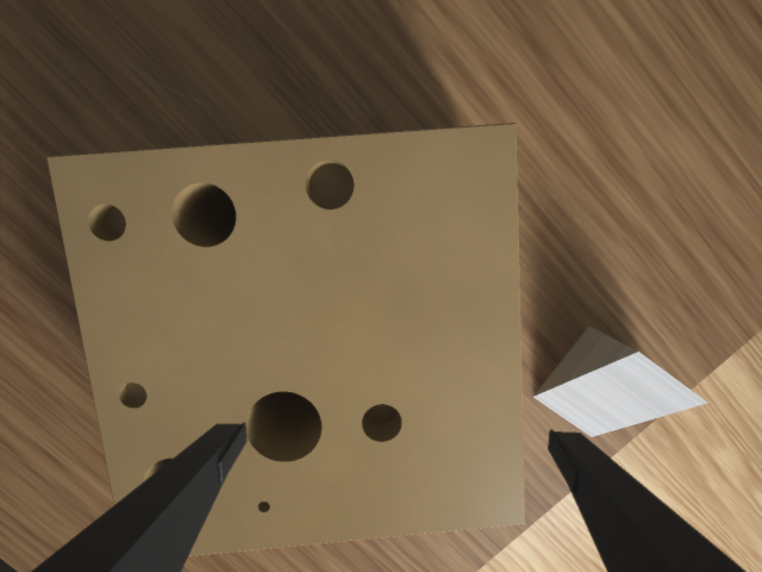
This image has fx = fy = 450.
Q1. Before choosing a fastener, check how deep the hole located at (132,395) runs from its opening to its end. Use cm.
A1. 0.5

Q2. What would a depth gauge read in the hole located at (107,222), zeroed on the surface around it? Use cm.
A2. 1.0

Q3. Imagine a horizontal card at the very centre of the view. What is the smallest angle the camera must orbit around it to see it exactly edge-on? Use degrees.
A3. 80

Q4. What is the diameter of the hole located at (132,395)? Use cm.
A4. 1.0

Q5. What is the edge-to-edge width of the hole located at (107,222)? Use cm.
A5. 1.3

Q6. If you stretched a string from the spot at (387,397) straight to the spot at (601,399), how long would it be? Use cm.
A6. 12.2

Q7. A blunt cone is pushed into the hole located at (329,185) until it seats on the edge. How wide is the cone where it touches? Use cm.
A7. 1.7

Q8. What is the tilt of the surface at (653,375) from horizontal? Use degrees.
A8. 42

